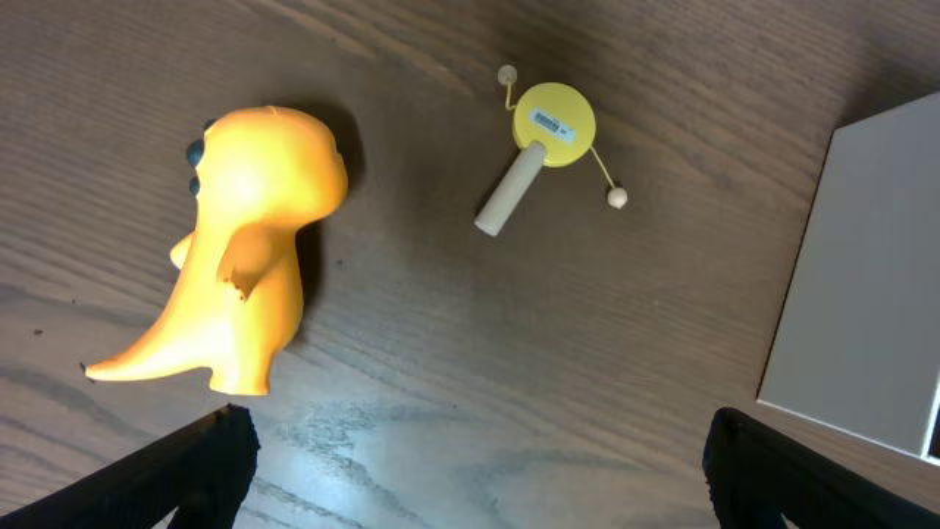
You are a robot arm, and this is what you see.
1. Aligning with the barcode label at (539, 116). Lateral correction? Vertical correction, in cm?
3.9 to the right, 2.7 up
2. Which way is the yellow dinosaur at (269, 182) from the fingertips, left or right, and how far, in cm?
9.3 to the left
3. In the wrist-mounted camera's picture, how far above or below the tool's aim does the yellow dinosaur at (269, 182) appear, in cm?
1.1 up
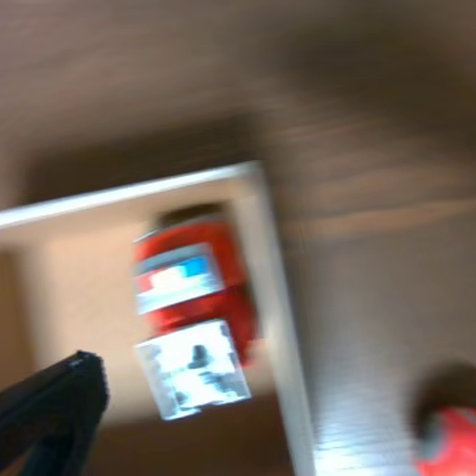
4. Which way is the red toy at (193, 279) from the fingertips, left or right, and how far, in cm?
5.5 to the left
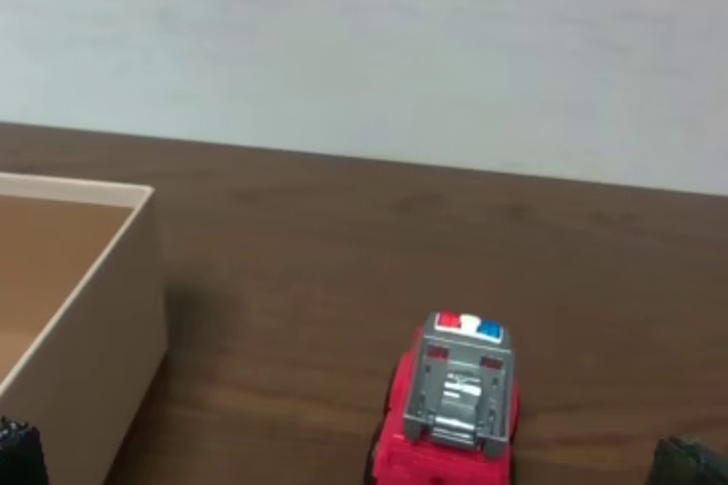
5. Which way is the red toy at (440, 460) from the fingertips, left or right, and how far, in cm?
3.8 to the right
